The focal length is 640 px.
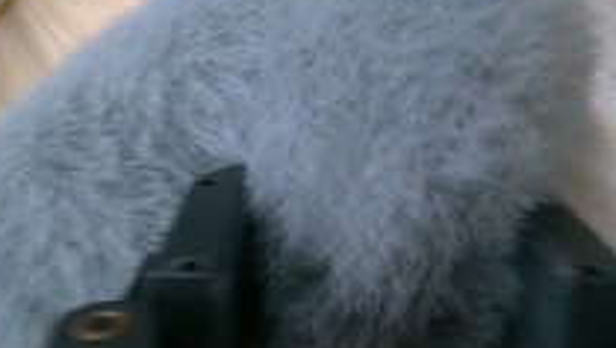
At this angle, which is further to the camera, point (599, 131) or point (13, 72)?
point (13, 72)

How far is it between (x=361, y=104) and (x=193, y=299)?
0.113 feet

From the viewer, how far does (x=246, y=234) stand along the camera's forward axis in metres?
0.089

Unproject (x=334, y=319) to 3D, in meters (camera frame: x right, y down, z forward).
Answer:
(0.003, 0.019, 0.085)

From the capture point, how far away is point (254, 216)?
0.092 metres

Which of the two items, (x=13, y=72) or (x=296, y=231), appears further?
(x=13, y=72)

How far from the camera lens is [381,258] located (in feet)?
0.269

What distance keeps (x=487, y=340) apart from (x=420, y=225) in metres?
0.021

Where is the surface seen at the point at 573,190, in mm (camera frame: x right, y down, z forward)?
(46, 3, 111)

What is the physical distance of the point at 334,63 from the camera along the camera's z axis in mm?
91

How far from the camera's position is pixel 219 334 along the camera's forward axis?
0.073 meters

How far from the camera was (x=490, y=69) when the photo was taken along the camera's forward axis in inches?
3.19

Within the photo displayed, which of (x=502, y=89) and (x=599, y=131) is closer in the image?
(x=502, y=89)

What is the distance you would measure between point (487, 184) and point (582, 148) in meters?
0.043

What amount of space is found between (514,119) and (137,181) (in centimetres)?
6.1

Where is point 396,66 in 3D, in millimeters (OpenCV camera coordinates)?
(12, -14, 85)

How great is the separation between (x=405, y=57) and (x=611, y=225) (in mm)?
48

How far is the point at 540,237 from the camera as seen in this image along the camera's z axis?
8.2 cm

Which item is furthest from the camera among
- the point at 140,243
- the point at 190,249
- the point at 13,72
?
the point at 13,72

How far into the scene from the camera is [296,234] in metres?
0.088

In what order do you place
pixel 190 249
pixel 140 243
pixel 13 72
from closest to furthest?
pixel 190 249
pixel 140 243
pixel 13 72

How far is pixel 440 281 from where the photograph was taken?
0.084m

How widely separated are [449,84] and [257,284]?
3.7cm
